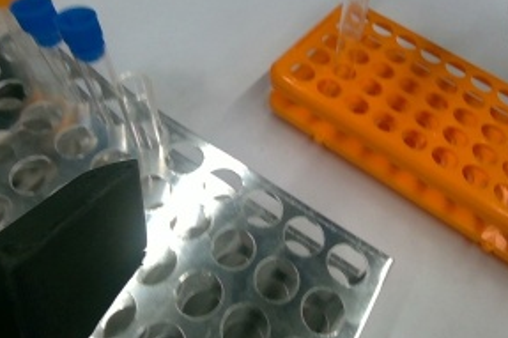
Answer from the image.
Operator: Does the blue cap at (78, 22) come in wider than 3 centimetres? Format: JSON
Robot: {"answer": false}
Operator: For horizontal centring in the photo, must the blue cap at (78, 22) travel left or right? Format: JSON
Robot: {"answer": "right"}
